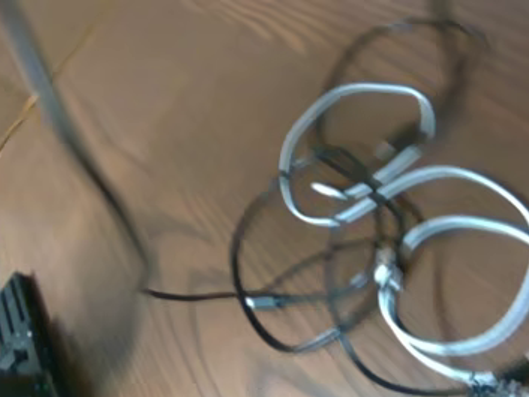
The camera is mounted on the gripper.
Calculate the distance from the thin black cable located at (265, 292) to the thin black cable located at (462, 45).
8.8in
